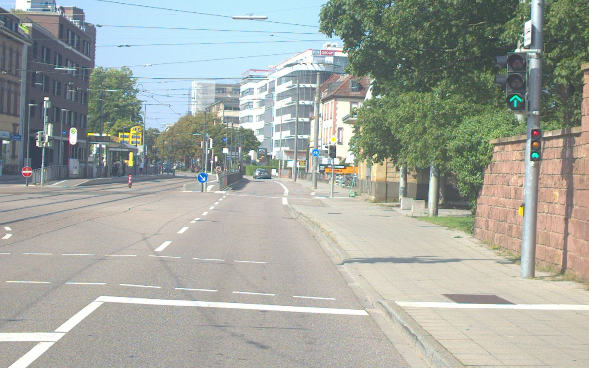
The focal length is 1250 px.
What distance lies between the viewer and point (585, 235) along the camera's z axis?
1737 centimetres

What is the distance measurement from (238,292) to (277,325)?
122 inches

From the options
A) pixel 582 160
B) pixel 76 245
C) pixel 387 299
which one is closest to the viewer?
pixel 387 299

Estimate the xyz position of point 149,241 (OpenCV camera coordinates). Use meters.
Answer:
(-2.78, 1.09, 23.90)

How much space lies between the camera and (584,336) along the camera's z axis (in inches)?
428

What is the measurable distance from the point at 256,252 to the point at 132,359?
12727 millimetres

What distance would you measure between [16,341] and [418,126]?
35577mm

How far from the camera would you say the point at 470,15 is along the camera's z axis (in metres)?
30.5

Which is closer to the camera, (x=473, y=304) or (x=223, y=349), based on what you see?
(x=223, y=349)

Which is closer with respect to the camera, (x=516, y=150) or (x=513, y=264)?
(x=513, y=264)

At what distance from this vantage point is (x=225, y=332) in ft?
37.5

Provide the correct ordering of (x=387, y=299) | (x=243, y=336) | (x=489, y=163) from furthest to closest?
(x=489, y=163), (x=387, y=299), (x=243, y=336)

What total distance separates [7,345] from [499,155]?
15.5 metres

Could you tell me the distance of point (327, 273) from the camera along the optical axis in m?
18.5

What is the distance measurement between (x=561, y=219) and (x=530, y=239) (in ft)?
7.52

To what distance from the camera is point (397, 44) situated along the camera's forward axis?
102 feet

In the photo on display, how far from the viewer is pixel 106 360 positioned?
9.53 m

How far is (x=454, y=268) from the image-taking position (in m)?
19.7

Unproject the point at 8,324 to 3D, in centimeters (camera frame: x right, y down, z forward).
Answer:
(-261, 127, 1142)

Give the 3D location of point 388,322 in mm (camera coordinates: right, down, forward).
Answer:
(949, 1391, 12605)

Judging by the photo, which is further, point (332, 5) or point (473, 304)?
point (332, 5)

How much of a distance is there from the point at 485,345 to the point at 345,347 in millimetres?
1199

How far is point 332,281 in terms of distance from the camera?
1732 cm
